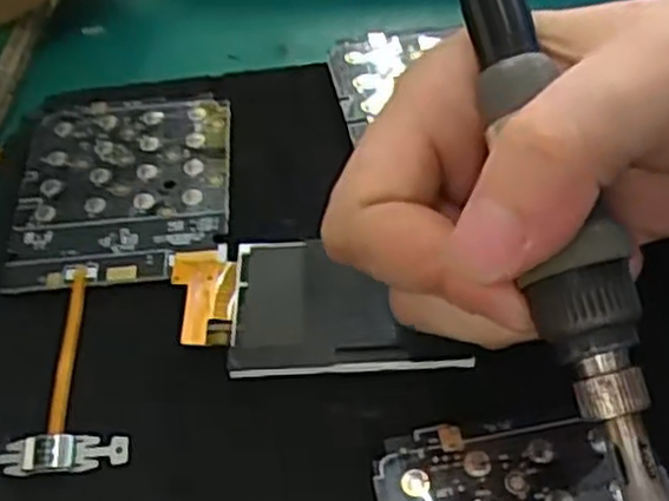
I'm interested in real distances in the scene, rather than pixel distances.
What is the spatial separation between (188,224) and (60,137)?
6.2cm

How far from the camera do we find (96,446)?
201 millimetres

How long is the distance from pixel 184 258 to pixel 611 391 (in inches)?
4.91

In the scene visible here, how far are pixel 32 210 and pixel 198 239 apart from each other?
0.05 metres

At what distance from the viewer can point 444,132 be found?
0.585 ft

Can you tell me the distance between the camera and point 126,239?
0.798 feet

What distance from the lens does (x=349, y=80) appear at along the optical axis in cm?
28.8

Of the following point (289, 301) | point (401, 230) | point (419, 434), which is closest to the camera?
point (401, 230)

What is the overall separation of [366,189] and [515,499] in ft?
0.24

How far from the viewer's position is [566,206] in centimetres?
14.8

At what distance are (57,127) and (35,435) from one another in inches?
4.60

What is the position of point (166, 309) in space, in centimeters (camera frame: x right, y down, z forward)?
(-4.4, 1.6, 22.9)

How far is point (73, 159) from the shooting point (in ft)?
0.88

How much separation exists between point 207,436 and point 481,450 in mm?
64

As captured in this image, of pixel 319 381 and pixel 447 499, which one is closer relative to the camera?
pixel 447 499

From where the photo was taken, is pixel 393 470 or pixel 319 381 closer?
pixel 393 470

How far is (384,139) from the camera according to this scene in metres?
0.18

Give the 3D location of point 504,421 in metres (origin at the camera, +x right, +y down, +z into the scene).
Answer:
(0.039, 0.039, 0.196)

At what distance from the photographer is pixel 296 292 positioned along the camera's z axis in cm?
22.6

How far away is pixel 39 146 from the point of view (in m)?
0.28

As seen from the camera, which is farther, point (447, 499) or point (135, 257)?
point (135, 257)

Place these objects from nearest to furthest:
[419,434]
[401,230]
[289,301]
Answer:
[401,230] → [419,434] → [289,301]

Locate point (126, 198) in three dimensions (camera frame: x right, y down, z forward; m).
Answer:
(-0.061, -0.015, 0.255)
